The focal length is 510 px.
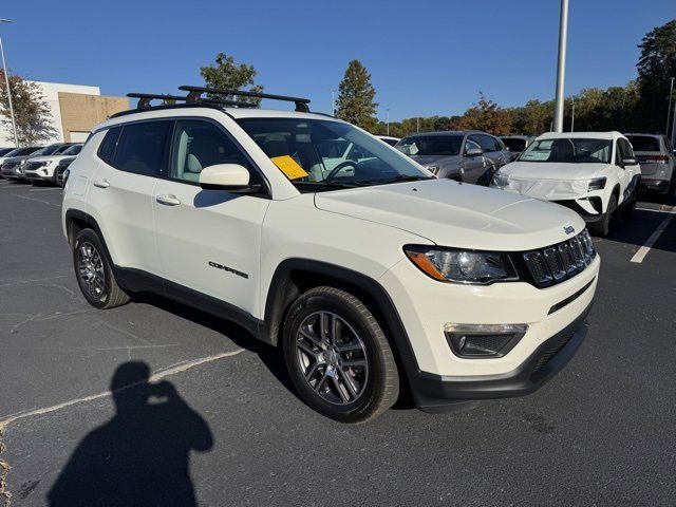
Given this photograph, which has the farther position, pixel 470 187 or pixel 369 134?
pixel 369 134

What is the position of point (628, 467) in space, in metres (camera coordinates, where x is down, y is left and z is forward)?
(1.06, -1.44, 2.55)

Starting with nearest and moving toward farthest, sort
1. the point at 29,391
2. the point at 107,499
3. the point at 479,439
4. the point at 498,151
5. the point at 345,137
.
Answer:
the point at 107,499, the point at 479,439, the point at 29,391, the point at 345,137, the point at 498,151

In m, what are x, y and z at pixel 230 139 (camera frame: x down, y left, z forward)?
(-0.76, 0.72, 3.43)

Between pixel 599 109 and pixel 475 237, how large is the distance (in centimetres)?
7760

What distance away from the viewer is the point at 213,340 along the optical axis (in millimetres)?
4180

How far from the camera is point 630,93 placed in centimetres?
6812

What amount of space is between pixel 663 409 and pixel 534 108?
2938 inches

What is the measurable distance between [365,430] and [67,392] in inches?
78.6

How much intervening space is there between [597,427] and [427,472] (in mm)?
1093

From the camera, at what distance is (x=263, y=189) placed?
3.13 metres

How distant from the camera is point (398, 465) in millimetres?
2605

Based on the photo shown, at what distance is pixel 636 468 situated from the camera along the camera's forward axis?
2.54 metres

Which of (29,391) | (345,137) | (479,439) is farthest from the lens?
(345,137)

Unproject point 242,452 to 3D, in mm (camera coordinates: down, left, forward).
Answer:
(1053, 506, 2717)

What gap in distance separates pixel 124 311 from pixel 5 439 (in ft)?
7.09

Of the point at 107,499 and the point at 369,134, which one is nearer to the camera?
the point at 107,499

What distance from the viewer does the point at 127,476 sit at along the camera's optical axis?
253cm

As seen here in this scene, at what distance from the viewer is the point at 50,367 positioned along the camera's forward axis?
12.3ft

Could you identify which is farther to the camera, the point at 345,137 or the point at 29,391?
the point at 345,137

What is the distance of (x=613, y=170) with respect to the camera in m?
8.26

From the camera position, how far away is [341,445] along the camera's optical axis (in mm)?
2777

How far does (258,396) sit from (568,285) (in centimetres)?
197
